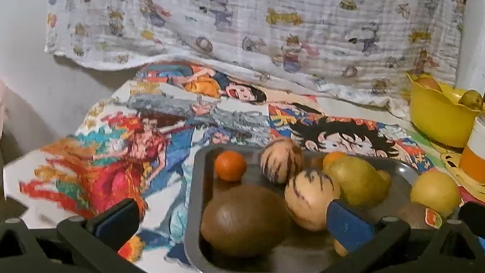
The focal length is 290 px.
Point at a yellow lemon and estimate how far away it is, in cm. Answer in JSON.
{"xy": [435, 192], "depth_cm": 25.8}
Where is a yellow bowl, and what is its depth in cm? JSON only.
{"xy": [441, 113], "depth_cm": 43.7}
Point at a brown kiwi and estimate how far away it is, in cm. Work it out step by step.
Location: (244, 222)
Edge pixels: (245, 184), (245, 258)
Span in pixels = 258 - 184 = 74 px
Physical span ≈ 5.5 cm
Distance = focal length × physical span / span in pixels = 290 × 5.5 / 74 = 21.6 cm
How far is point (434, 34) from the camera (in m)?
0.526
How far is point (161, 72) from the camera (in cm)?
55.2
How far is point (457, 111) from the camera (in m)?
0.411
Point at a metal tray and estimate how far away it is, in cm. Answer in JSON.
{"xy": [197, 184], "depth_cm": 27.0}
